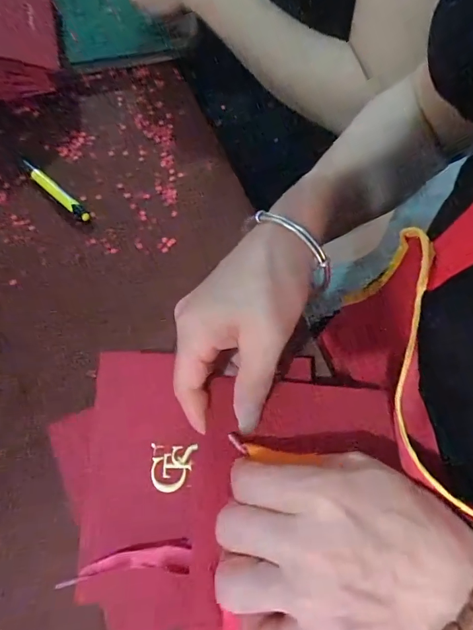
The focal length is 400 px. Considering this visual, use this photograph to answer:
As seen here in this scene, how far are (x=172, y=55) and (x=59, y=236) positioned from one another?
0.24 metres

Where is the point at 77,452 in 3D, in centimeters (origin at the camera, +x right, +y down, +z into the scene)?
(-11.0, 9.6, 27.8)

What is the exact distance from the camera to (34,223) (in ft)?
1.15

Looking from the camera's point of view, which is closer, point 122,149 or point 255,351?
point 255,351

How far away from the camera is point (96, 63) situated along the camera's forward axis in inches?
16.61

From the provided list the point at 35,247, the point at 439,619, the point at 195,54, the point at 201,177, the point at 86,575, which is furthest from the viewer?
the point at 195,54

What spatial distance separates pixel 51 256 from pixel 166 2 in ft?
0.88

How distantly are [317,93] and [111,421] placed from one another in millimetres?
433

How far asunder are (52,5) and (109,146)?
0.19 meters

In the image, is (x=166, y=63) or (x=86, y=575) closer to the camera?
(x=86, y=575)

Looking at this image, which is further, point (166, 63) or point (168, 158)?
point (166, 63)

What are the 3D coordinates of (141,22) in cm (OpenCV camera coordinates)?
(-9.6, -29.5, 40.5)

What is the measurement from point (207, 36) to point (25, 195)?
24.2 cm

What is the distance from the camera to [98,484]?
10.37 inches

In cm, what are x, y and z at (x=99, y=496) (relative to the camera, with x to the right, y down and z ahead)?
(-8.9, 11.8, 26.0)

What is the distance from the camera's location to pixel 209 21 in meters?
0.41

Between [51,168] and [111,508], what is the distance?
30.1 centimetres

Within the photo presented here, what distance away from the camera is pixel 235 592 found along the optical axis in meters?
0.17

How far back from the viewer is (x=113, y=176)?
37.3 cm

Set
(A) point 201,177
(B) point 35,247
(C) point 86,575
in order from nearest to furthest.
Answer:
(C) point 86,575 < (B) point 35,247 < (A) point 201,177

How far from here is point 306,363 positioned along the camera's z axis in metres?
0.27

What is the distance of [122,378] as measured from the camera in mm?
266

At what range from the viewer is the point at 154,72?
43.2 centimetres
